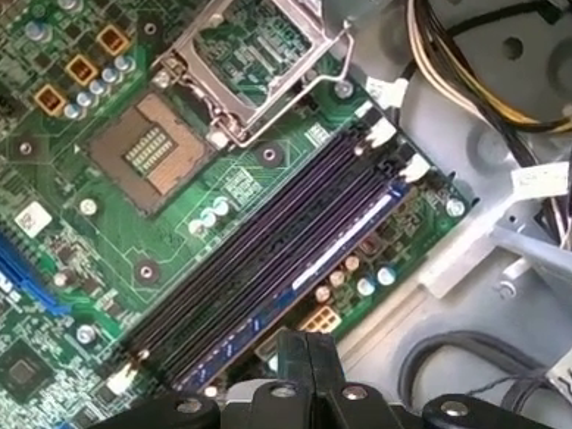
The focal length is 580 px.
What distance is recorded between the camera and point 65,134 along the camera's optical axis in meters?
0.246

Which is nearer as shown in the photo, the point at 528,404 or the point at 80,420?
the point at 80,420

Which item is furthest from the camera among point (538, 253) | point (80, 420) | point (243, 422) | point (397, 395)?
point (397, 395)

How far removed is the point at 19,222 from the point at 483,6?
0.748ft

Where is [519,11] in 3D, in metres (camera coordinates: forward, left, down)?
(0.259, -0.106, -0.092)

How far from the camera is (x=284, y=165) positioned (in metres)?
0.254

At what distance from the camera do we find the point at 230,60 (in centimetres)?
24.6

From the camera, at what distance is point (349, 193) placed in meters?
0.252

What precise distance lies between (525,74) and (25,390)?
26.7 cm

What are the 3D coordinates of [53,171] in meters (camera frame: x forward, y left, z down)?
(0.248, 0.101, -0.019)

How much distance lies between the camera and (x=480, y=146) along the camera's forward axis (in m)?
0.269

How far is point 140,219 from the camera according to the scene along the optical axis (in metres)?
0.254

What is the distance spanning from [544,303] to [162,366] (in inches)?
7.09

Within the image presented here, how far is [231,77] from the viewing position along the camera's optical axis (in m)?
0.247

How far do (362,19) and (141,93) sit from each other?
9.8 centimetres

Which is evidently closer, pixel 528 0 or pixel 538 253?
pixel 538 253

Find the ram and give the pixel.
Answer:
(300,279)

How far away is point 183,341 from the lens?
0.840 ft
